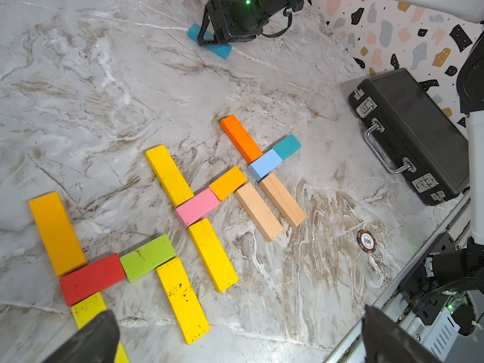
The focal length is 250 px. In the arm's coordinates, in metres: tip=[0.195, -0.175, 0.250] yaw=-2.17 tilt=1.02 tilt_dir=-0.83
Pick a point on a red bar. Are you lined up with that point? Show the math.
Red bar: pixel (102, 274)
Going straight down, the gripper lands at: (170, 327)
Offset right in the image ~ -0.082 m
Offset up in the image ~ 0.049 m
Image right, in the arm's axes = (cos(yaw), sin(yaw)) = (cos(-2.17), sin(-2.17)) = (-0.564, -0.826)
Image up, in the arm's axes = (-sin(yaw), cos(yaw)) = (0.826, -0.564)
Move = offset right * image right + offset up * image up = -0.082 * (-0.564, -0.826) + 0.049 * (0.826, -0.564) = (0.087, 0.040) m
Goal = tip + move = (0.195, -0.175) + (0.087, 0.040) = (0.282, -0.135) m
Distance to move = sqrt(0.087**2 + 0.040**2) = 0.096 m
Lined up (within 0.02 m)? 0.096 >= 0.02, so no
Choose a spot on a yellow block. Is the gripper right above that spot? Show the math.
Yellow block: pixel (183, 299)
Going straight down, the gripper lands at: (170, 327)
Offset right in the image ~ 0.010 m
Offset up in the image ~ 0.028 m
Image right, in the arm's axes = (cos(yaw), sin(yaw)) = (cos(-2.17), sin(-2.17)) = (-0.564, -0.826)
Image up, in the arm's axes = (-sin(yaw), cos(yaw)) = (0.826, -0.564)
Move = offset right * image right + offset up * image up = 0.010 * (-0.564, -0.826) + 0.028 * (0.826, -0.564) = (0.017, -0.024) m
Goal = tip + move = (0.195, -0.175) + (0.017, -0.024) = (0.212, -0.199) m
Distance to move = sqrt(0.017**2 + (-0.024)**2) = 0.029 m
Lined up (within 0.02 m)? 0.029 >= 0.02, so no
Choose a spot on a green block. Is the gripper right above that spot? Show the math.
Green block: pixel (154, 254)
Going straight down, the gripper lands at: (170, 327)
Offset right in the image ~ -0.031 m
Offset up in the image ~ 0.075 m
Image right, in the arm's axes = (cos(yaw), sin(yaw)) = (cos(-2.17), sin(-2.17)) = (-0.564, -0.826)
Image up, in the arm's axes = (-sin(yaw), cos(yaw)) = (0.826, -0.564)
Move = offset right * image right + offset up * image up = -0.031 * (-0.564, -0.826) + 0.075 * (0.826, -0.564) = (0.079, -0.017) m
Goal = tip + move = (0.195, -0.175) + (0.079, -0.017) = (0.274, -0.192) m
Distance to move = sqrt(0.079**2 + (-0.017)**2) = 0.081 m
Lined up (within 0.02 m)? 0.081 >= 0.02, so no
